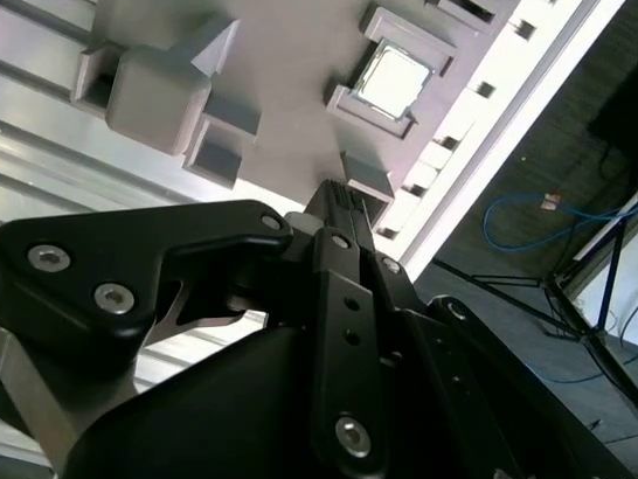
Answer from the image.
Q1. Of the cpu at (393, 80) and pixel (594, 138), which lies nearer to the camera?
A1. The cpu at (393, 80)

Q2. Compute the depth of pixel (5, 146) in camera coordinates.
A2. 0.304 m

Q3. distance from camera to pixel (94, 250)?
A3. 0.080 m

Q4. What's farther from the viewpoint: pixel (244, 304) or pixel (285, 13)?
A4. Pixel (285, 13)

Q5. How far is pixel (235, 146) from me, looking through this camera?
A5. 0.305 m

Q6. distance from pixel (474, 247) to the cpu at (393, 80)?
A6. 1.208 m

